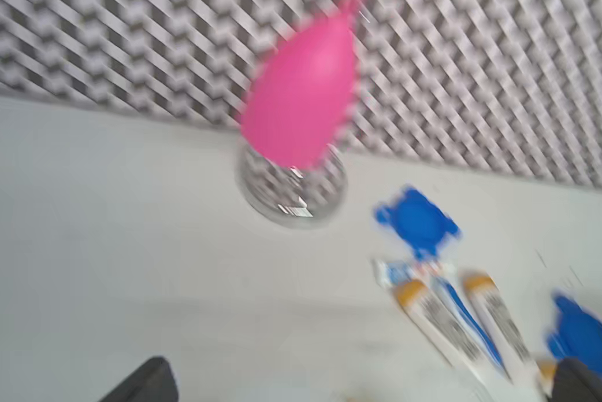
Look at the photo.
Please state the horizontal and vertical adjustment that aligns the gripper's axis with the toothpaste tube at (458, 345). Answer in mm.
right: 124, then down: 286
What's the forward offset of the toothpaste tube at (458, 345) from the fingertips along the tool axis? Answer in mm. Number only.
231
